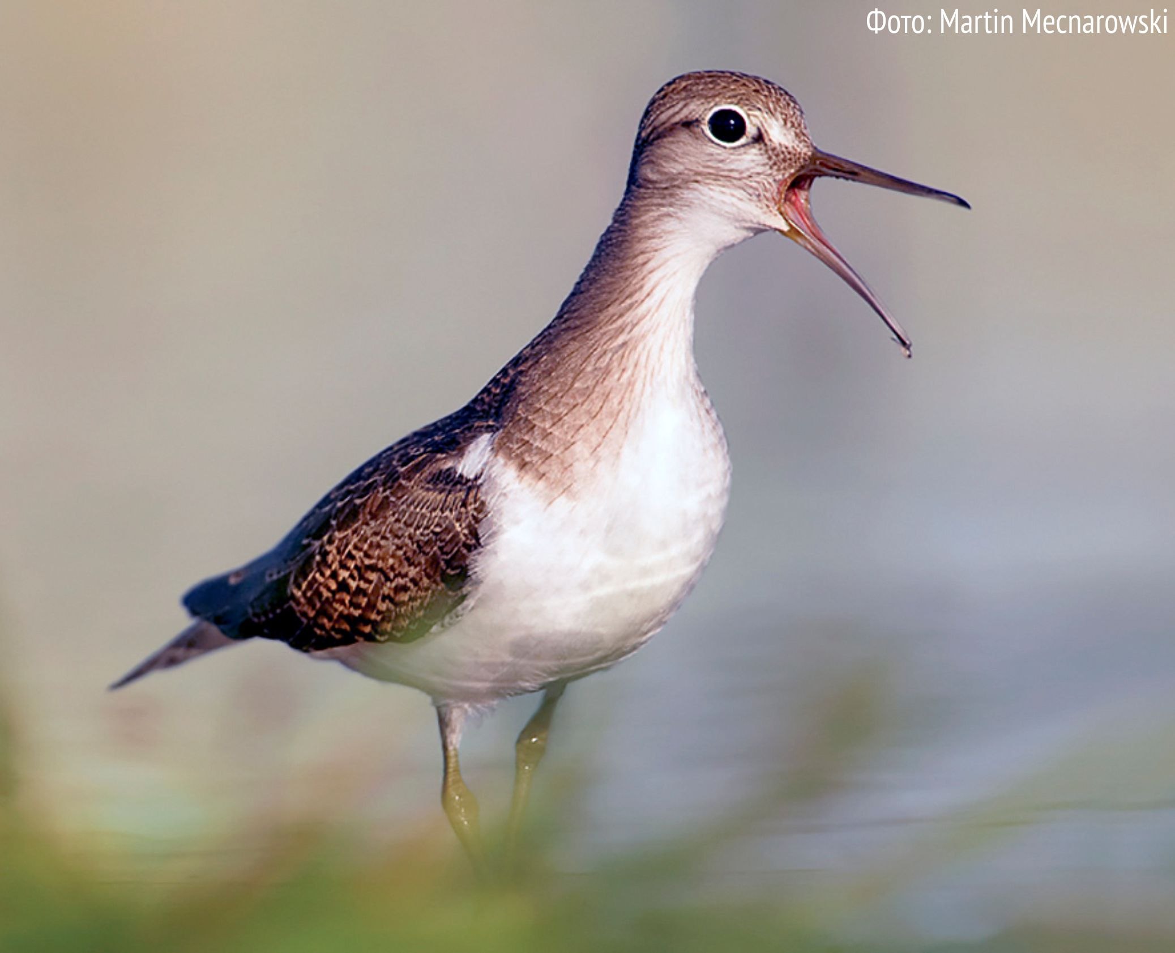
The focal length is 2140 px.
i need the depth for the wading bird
It's roughly 30.8 centimeters from the lens.
